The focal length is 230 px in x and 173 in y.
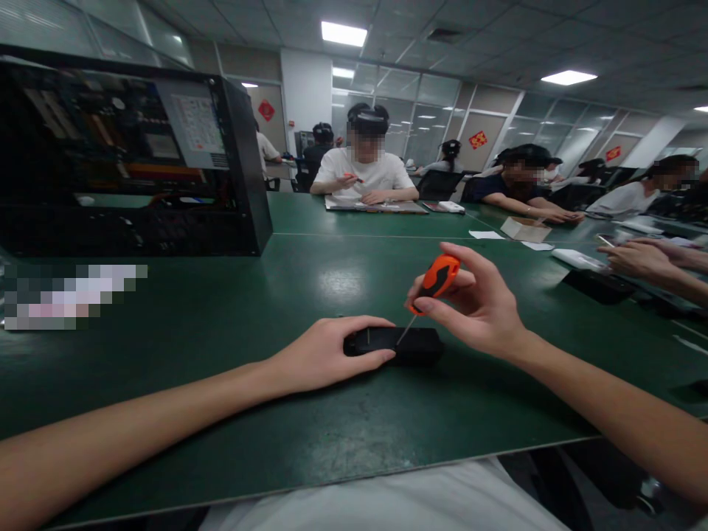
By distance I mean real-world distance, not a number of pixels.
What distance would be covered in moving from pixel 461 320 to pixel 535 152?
61.14 inches

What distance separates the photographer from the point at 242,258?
20.70 inches

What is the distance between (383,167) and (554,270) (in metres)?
1.014

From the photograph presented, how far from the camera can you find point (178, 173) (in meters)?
0.527

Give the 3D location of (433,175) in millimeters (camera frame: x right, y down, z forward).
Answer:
(893, -1335, 2525)

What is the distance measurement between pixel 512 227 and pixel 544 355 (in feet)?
2.362

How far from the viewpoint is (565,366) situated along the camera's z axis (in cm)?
19.9

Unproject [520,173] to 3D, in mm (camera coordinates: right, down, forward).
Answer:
(919, -679, 1206)

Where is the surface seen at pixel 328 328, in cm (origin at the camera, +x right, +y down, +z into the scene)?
(-2.8, 9.3, 25.6)

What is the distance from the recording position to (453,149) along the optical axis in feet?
7.383

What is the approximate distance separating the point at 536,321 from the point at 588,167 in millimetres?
3649

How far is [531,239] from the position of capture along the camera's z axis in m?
0.735

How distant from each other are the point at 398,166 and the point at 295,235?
91.0cm

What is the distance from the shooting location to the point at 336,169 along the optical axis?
3.878ft

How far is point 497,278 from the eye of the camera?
0.575 feet

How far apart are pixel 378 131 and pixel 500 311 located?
1.156m

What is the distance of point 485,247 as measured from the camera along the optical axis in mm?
657

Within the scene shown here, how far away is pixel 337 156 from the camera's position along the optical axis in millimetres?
1158
